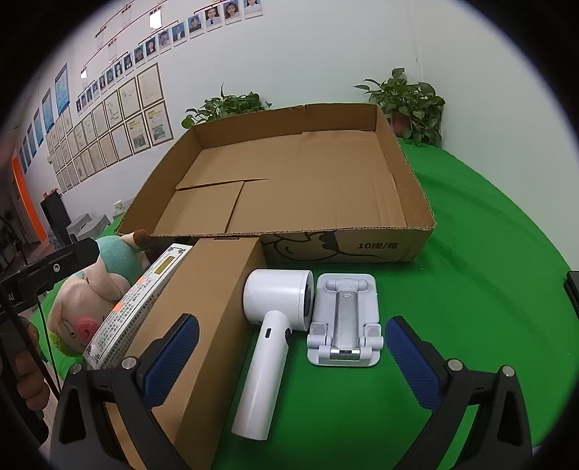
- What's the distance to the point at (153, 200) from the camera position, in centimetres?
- About 38.2 centimetres
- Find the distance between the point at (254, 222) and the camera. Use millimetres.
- About 343 millimetres
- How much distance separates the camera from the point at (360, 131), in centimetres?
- About 45.3 centimetres
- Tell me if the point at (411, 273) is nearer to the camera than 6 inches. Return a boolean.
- False
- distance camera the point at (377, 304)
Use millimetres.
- About 212 millimetres
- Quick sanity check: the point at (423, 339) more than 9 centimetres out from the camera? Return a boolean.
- True
